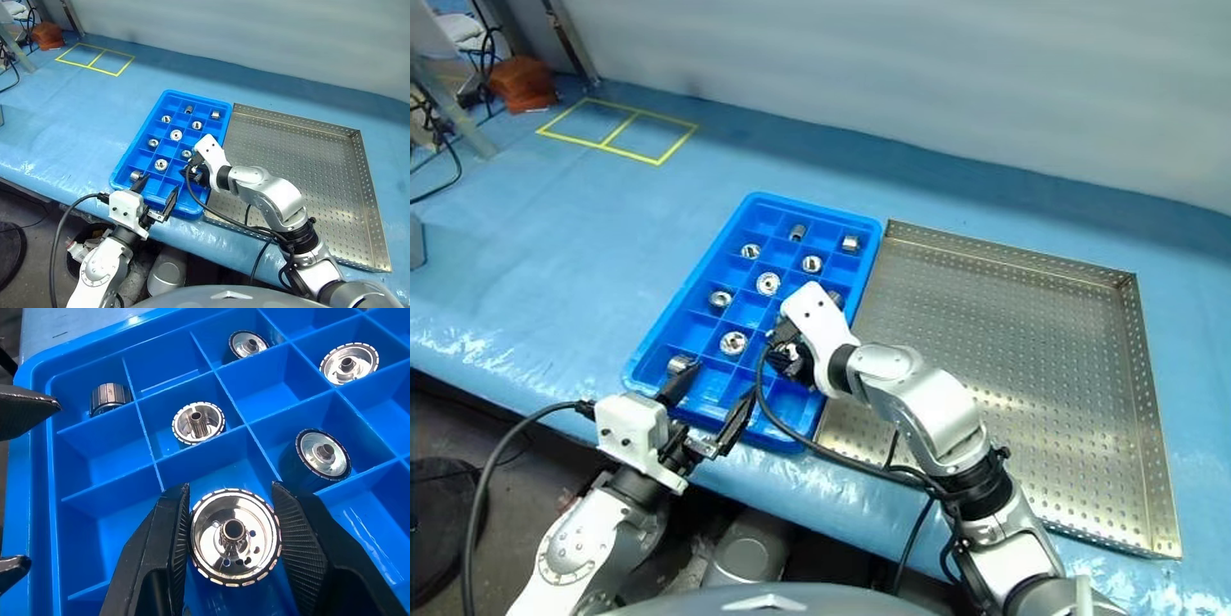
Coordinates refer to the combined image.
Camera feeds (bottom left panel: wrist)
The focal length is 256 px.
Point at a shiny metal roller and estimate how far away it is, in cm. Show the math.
Position in the image: (236, 545)
Opposite edges: (235, 488), (235, 586)
Apparent size = 586 - 488 = 98 px
Real size ≈ 3.7 cm
Depth = focal length × real size / apparent size = 256 × 3.7 / 98 = 9.7 cm
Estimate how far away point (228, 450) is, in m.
0.146
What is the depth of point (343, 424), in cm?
14.3
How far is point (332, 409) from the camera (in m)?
0.147
